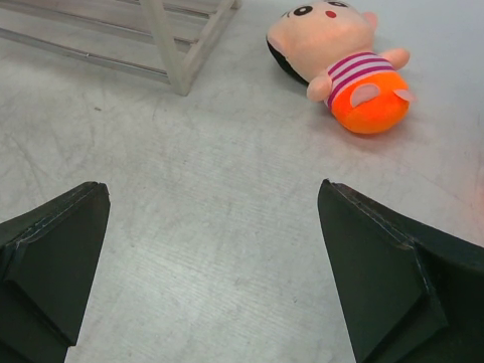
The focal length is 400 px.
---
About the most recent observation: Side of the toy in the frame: right.
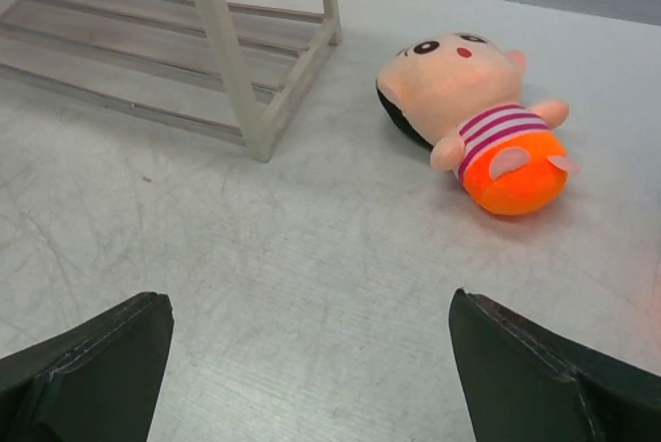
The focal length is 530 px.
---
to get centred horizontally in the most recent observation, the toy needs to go left.
